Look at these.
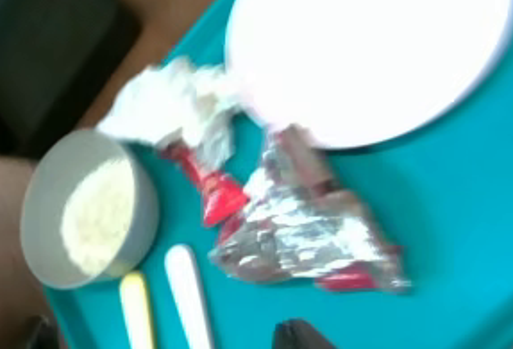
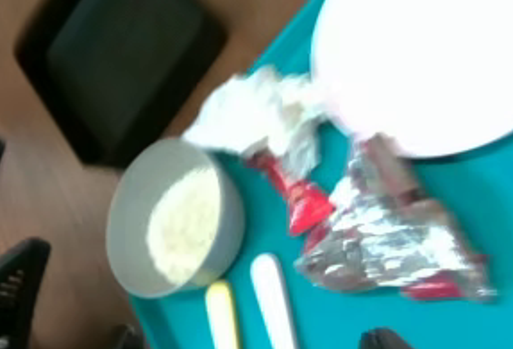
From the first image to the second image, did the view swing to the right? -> no
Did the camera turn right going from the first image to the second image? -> no
